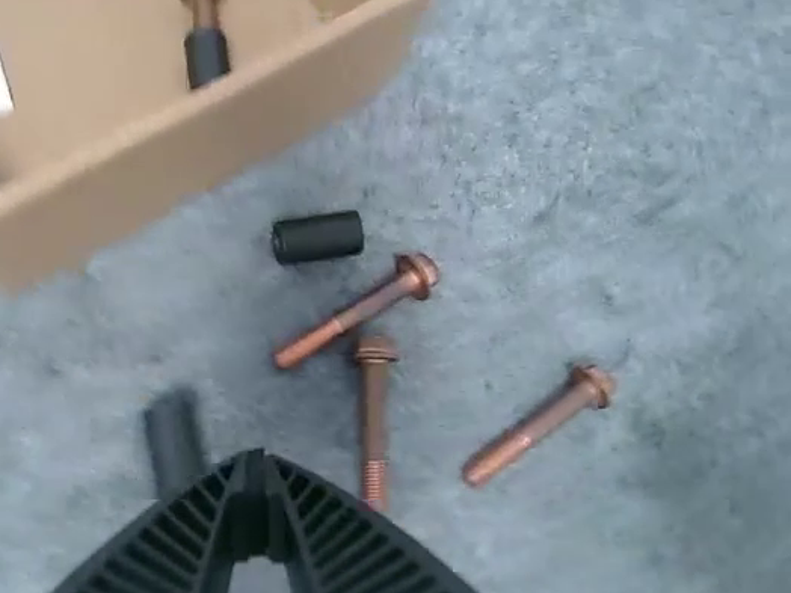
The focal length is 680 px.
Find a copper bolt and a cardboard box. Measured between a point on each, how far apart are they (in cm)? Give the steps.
Copper bolt: pixel (587, 388), depth ≈ 28.2 cm
Cardboard box: pixel (104, 142), depth ≈ 20.3 cm
Offset in the image plane ≈ 19.2 cm
Depth offset = 28.2 - 20.3 = 7.9 cm
Straight-line distance = sqrt(offset in the image plane^2 + depth offset^2) = sqrt(19.2^2 + 7.9^2) = 20.8 cm
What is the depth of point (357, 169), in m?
0.296
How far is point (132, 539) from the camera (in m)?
0.098
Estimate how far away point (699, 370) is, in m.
0.311
